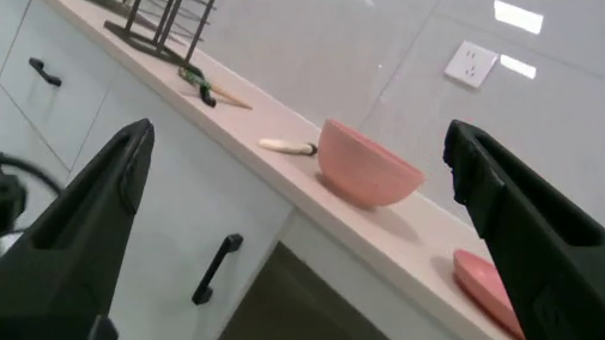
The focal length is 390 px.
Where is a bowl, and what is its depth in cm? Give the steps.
Pixel: (368, 165)
Edges: (319, 145), (405, 198)
Apparent size = √((405 - 319)² + (198 - 145)²) = 101 px
Real size ≈ 12.3 cm
Distance from the camera = focal length · real size / apparent size = 390 · 12.3 / 101 = 47.5 cm
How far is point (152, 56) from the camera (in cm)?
71.3
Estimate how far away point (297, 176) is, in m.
0.462
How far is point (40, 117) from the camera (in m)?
0.753
